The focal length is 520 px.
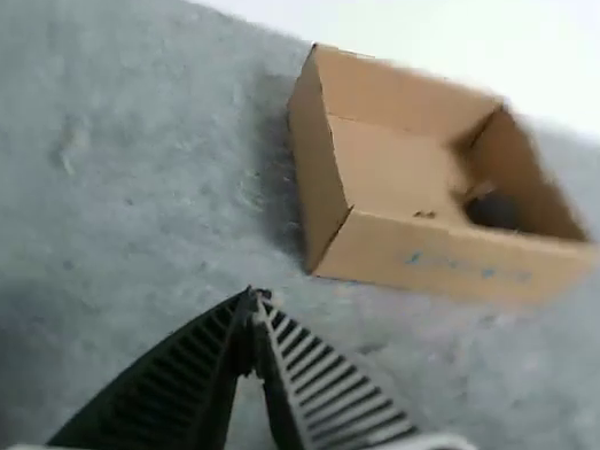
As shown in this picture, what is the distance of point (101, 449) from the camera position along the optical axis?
7.9 cm

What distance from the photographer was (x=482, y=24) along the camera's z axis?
0.423 metres

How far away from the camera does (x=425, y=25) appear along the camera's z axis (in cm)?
42.5

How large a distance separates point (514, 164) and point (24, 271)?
30.4cm

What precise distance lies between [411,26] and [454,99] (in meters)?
0.094

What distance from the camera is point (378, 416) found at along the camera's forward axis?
86mm

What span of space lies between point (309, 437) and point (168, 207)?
20.1cm

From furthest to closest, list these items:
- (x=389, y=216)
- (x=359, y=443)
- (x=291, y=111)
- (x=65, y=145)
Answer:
(x=291, y=111) → (x=65, y=145) → (x=389, y=216) → (x=359, y=443)

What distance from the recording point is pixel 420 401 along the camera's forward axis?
0.238m

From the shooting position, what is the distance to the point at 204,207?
27.4 cm

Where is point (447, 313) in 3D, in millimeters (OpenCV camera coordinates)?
(80, 48, 282)

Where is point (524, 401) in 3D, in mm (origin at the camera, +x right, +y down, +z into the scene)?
(110, 86, 258)

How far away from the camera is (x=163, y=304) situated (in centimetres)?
22.7

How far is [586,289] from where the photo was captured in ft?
1.112

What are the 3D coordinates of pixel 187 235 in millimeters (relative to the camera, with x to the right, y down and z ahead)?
(-56, 5, 257)

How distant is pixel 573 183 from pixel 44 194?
1.300 ft

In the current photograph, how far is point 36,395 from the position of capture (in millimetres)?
185

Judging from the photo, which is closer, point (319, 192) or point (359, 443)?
point (359, 443)

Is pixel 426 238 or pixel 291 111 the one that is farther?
pixel 291 111

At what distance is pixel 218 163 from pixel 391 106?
13.9 centimetres

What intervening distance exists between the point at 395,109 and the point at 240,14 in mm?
158

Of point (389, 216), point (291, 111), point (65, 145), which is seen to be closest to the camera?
point (389, 216)

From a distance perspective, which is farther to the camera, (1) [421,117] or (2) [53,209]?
(1) [421,117]
